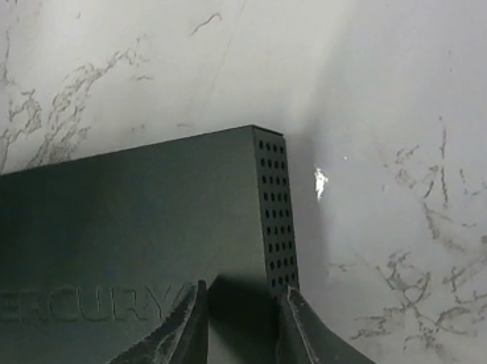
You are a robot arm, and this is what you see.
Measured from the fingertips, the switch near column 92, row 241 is 0.057 m away.
